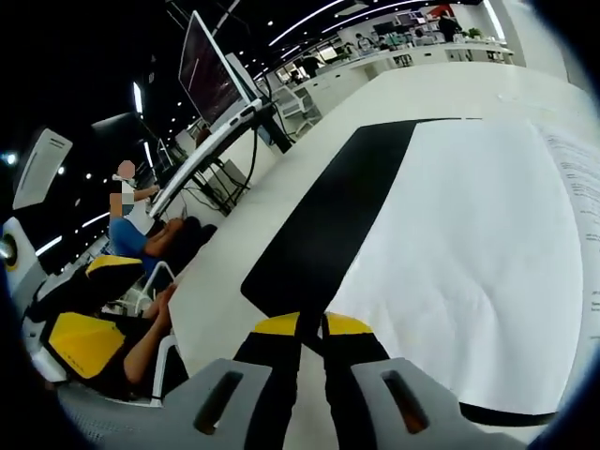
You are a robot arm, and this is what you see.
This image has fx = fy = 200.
Pick the farther one: the spot at pixel (242, 96) or the spot at pixel (176, 289).
Answer: the spot at pixel (176, 289)
Give the depth of the spot at pixel (303, 130) relative to the camera. Measure in cm. Spell it out.
Answer: two hundred ninety-three centimetres
How far does the spot at pixel (303, 130) sit from the spot at pixel (176, 289), in cm? Spell it out.
Answer: three hundred fourteen centimetres
Measure how far the spot at pixel (441, 361) and the spot at pixel (242, 96) are from each other. Measure in cm. Spell it out.
Answer: thirty-nine centimetres
Need depth of the spot at pixel (442, 300) from the camera. Measure in cm. Spell it out.
Answer: nine centimetres
Give me the direct distance from the spot at pixel (276, 92) to the spot at pixel (442, 300). Measure in cm. Spell it out.
Answer: three hundred thirty-seven centimetres
Find the depth of the spot at pixel (276, 92). Measure in cm. Spell it out.
Answer: two hundred fifty-seven centimetres
Depth estimate for the spot at pixel (430, 368), please. Measure in cm. Spell it out.
Answer: seven centimetres
